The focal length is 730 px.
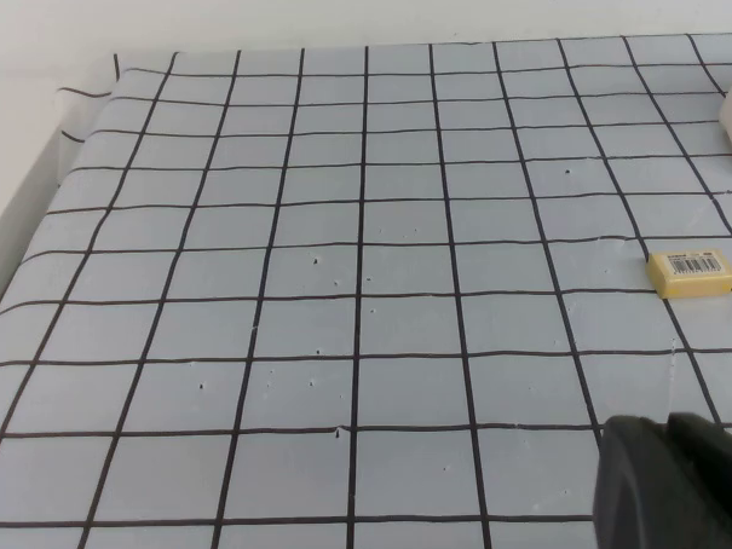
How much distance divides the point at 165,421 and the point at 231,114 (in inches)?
10.69

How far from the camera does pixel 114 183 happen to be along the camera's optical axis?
1.465 ft

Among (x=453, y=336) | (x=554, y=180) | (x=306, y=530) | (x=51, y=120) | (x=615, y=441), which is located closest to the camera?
(x=615, y=441)

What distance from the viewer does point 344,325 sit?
0.340 metres

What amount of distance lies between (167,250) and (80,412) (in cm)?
11.2

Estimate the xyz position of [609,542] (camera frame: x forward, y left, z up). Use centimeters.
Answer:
(10.5, -3.5, -3.8)

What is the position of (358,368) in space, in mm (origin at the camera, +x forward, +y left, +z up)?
(320, 3, -41)

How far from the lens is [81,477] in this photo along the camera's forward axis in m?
0.282

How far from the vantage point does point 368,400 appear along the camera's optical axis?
1.000ft

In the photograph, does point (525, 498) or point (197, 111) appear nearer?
point (525, 498)

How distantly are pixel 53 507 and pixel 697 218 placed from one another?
33.8cm

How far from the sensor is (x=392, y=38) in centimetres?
58.3

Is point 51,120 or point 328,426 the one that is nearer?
point 328,426

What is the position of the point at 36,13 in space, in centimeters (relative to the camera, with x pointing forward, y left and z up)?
(57.5, 25.5, 20.2)

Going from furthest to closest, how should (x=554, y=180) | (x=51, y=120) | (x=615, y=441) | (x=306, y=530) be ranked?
(x=51, y=120)
(x=554, y=180)
(x=306, y=530)
(x=615, y=441)

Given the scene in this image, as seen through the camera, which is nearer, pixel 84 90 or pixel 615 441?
pixel 615 441

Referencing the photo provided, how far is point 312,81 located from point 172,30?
0.417 ft

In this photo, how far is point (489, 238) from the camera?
0.389 m

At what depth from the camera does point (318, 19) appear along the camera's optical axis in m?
0.575

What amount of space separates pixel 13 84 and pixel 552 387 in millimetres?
502

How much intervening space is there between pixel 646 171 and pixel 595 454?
8.45 inches

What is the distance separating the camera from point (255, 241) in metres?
0.396

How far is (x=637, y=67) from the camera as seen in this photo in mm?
541
